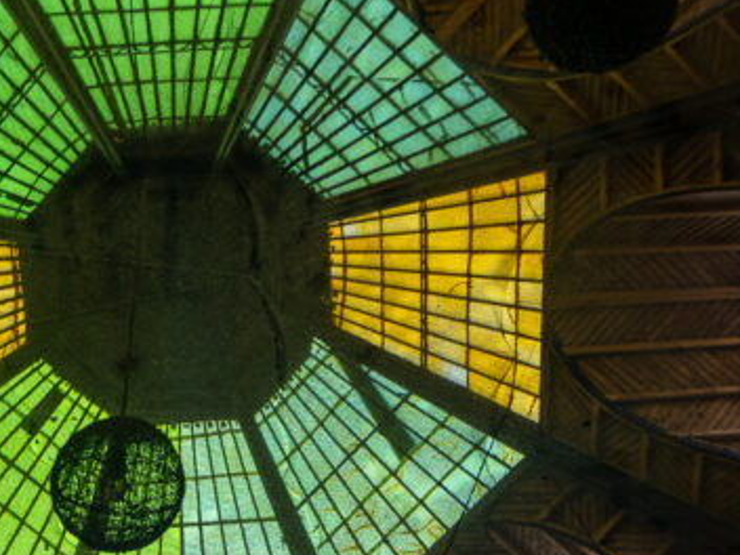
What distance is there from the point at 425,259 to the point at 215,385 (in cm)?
477

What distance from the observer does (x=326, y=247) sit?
21265 mm

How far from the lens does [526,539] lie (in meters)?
19.5

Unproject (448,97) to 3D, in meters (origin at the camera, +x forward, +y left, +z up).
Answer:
(18.03, -1.14, 2.69)

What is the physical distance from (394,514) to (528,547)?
2419mm

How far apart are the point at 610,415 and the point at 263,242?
678 cm

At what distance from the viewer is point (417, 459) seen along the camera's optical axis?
2043 cm

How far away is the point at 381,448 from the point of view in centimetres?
2083

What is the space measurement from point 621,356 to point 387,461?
4404 mm

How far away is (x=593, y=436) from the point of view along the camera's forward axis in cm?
1871

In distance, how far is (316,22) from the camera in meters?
17.8

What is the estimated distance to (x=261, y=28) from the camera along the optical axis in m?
17.8

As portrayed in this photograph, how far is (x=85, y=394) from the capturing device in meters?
21.5

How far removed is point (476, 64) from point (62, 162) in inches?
313

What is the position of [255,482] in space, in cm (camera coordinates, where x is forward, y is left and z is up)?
(2127, 211, -380)

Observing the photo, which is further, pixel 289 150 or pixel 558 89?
pixel 289 150

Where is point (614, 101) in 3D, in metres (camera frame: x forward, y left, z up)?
(17.09, -3.34, 2.42)

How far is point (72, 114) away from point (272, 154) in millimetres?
3704

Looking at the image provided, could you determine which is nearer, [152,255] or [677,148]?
[677,148]

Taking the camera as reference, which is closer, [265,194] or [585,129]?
[585,129]

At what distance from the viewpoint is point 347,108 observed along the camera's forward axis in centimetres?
1947
